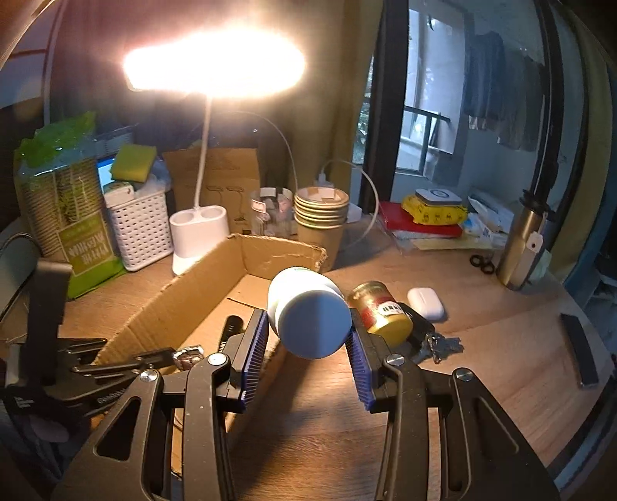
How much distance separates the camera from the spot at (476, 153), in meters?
1.671 meters

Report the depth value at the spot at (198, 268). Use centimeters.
24.7 centimeters

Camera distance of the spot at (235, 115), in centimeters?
37.6 centimeters

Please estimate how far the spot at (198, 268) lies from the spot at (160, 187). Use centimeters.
17.6 centimeters

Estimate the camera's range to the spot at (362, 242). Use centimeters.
43.2 centimeters

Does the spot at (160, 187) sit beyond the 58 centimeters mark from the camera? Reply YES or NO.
NO

